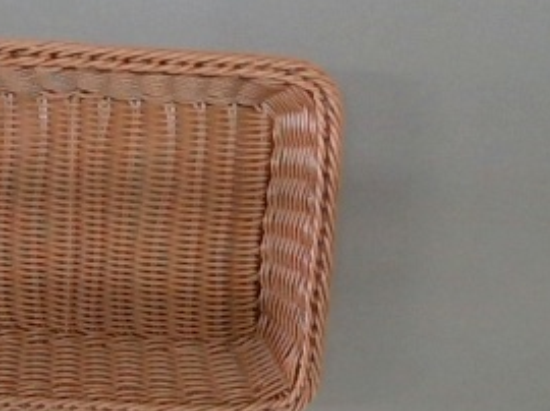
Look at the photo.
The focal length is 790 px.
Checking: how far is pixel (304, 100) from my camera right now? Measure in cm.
49.2 cm

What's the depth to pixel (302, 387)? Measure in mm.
519 mm

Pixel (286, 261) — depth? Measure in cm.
53.1 cm

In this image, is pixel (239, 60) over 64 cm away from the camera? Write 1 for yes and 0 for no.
0

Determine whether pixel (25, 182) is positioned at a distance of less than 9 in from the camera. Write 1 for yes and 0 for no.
0

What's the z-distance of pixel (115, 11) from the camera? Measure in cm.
50.5 cm

